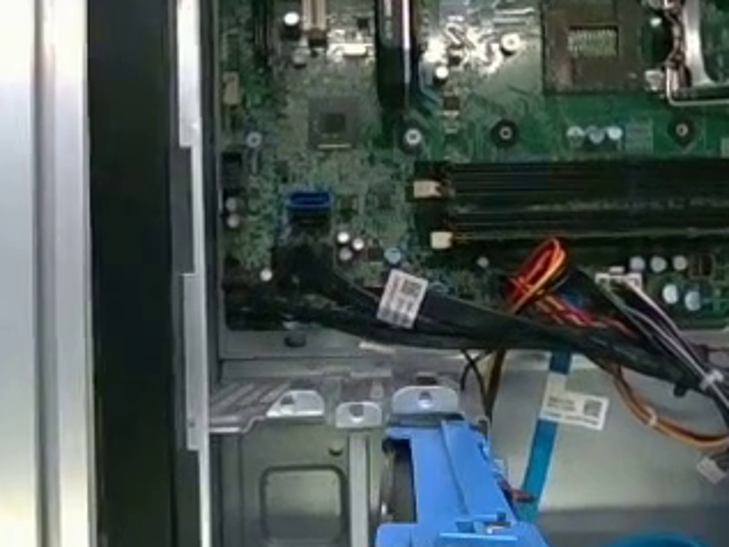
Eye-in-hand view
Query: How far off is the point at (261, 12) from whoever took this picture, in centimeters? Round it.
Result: approximately 38 centimeters
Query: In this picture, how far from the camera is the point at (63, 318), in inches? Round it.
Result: approximately 16 inches
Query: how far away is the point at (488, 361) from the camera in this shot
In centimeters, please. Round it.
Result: approximately 33 centimeters
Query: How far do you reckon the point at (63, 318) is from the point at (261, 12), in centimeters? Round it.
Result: approximately 16 centimeters
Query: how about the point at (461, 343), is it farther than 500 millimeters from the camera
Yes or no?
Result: no
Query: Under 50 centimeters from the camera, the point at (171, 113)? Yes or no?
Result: yes
